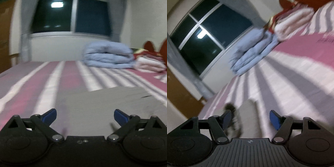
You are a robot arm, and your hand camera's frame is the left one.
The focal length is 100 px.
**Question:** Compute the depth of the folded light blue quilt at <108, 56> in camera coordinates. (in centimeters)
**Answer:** 88.6 cm

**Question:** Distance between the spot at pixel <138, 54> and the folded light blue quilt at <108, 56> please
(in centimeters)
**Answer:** 35.5 cm

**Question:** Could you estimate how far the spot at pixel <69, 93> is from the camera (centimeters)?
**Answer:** 37.6 cm

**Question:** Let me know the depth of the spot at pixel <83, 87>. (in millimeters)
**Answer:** 438 mm

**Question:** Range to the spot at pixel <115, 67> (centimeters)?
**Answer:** 89.6 cm

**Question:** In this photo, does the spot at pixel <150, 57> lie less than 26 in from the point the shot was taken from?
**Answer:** no

